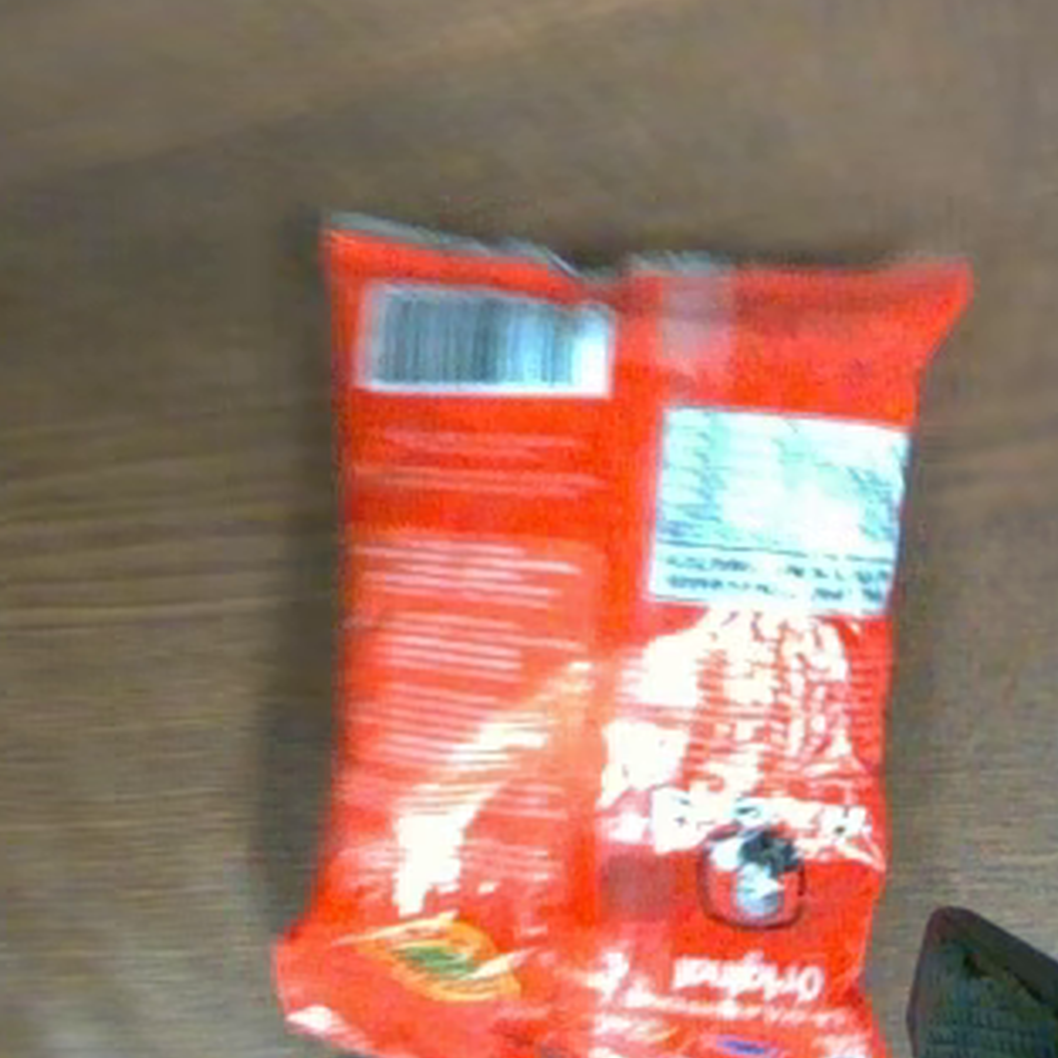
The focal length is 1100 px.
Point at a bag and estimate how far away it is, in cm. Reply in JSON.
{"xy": [579, 941], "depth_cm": 18.1}
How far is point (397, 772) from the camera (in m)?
0.19
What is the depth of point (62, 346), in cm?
24.7
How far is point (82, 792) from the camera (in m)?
0.25
